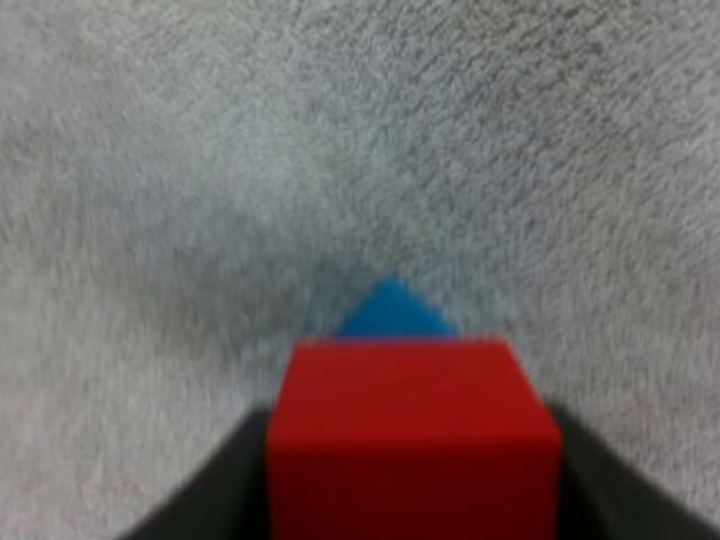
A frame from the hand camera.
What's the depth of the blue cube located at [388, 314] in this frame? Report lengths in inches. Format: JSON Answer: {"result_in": 7.2}
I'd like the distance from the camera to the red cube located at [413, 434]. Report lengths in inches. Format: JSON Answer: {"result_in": 3.9}
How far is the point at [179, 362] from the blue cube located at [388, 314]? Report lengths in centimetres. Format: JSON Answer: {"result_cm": 5.9}
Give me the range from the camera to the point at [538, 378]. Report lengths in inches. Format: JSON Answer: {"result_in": 7.2}
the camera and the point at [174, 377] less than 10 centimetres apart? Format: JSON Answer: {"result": false}
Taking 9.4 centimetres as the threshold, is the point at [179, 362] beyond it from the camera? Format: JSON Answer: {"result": true}
